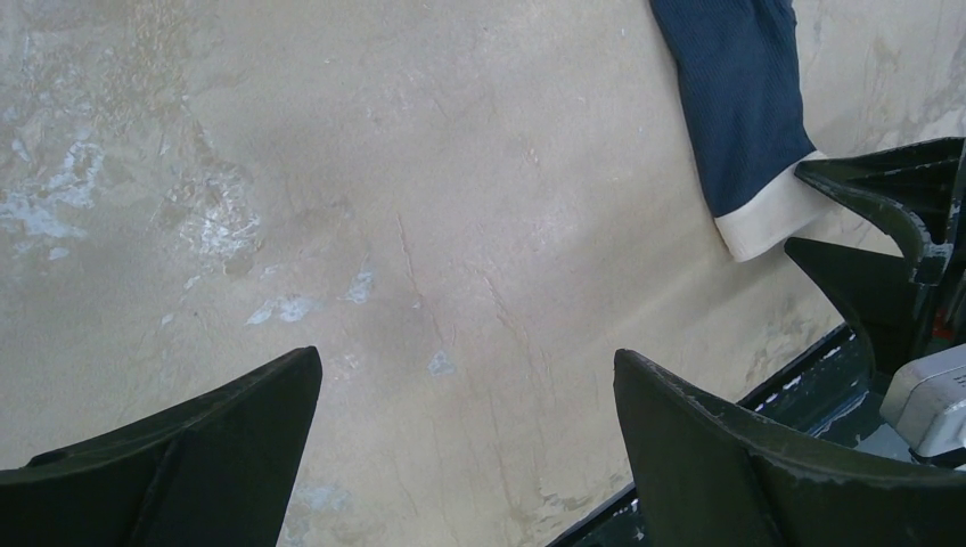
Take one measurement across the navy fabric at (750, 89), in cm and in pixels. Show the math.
Physical size ≈ 7.6 cm
Edge pixels: (683, 108), (797, 77)
Apparent size = √((797 − 683)² + (108 − 77)²) = 118 px
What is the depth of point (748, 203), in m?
0.321
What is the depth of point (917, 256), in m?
0.227
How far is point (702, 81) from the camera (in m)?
0.292
